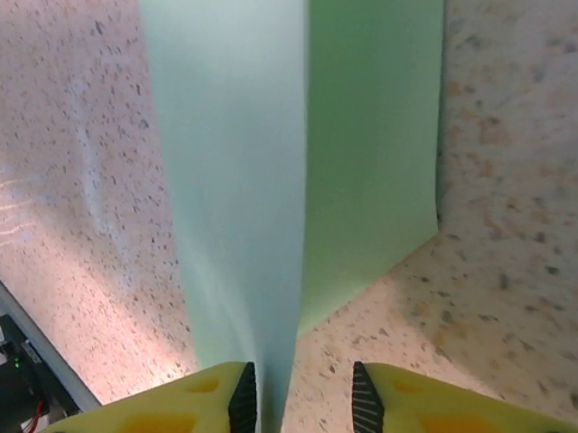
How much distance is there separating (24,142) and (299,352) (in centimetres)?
22.8

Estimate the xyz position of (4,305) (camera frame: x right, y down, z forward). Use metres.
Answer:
(-0.325, 0.102, 0.537)

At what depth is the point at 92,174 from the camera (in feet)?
0.699

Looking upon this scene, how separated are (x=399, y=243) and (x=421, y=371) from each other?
36 millimetres

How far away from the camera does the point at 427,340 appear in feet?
0.331

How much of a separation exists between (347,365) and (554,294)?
0.060m

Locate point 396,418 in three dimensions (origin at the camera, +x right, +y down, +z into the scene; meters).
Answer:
(0.015, 0.028, 0.066)

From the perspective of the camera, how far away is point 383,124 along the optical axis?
79mm

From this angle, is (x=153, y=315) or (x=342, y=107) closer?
(x=342, y=107)

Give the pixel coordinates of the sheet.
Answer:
[236,97]

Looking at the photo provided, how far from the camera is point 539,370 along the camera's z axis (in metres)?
0.084

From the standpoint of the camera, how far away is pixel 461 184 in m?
0.084

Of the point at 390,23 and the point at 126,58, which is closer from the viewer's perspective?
the point at 390,23

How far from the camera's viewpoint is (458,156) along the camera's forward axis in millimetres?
82

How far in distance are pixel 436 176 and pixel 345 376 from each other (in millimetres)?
65

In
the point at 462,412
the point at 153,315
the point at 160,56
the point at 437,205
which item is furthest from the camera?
the point at 153,315

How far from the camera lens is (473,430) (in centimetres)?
6.8

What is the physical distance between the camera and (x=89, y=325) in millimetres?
298
